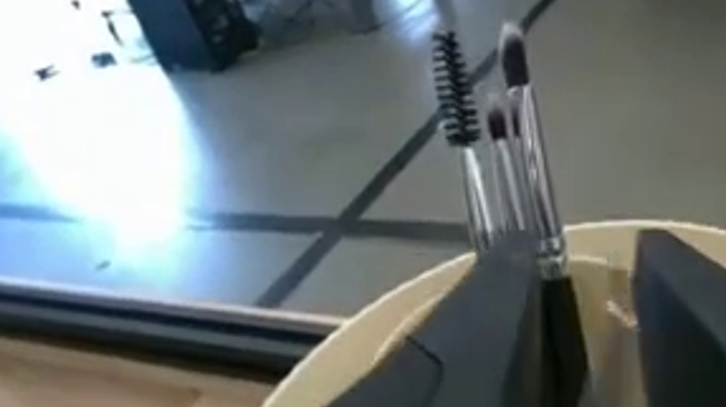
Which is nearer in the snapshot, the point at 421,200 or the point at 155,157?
the point at 421,200

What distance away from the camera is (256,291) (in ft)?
6.78

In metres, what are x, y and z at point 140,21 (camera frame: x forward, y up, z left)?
(3.710, 0.789, 0.931)

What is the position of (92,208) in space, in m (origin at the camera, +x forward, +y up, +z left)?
(2.836, -0.007, 0.838)

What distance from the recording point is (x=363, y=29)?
135.56 inches

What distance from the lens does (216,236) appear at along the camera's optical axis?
7.787 ft

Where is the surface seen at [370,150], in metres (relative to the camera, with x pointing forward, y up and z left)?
(2.491, 0.161, -0.032)

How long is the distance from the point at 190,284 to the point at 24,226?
37.66 inches

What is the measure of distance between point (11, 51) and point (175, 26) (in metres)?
1.76

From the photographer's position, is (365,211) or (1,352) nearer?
(1,352)

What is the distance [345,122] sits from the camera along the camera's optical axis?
106.91 inches

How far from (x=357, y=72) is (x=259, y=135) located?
0.46 meters

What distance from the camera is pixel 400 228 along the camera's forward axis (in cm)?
206.6

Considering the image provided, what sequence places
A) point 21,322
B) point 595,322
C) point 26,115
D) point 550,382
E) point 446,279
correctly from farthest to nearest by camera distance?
point 26,115 → point 21,322 → point 446,279 → point 595,322 → point 550,382

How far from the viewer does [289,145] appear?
8.956ft

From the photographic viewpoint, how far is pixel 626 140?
6.661 feet

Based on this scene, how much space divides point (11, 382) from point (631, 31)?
2428 millimetres

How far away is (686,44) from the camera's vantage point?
2.34 m

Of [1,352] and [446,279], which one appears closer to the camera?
[446,279]

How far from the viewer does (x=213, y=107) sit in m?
3.26

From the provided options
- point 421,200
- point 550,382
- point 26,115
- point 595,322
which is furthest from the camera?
point 26,115

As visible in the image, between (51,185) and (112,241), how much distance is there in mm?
669
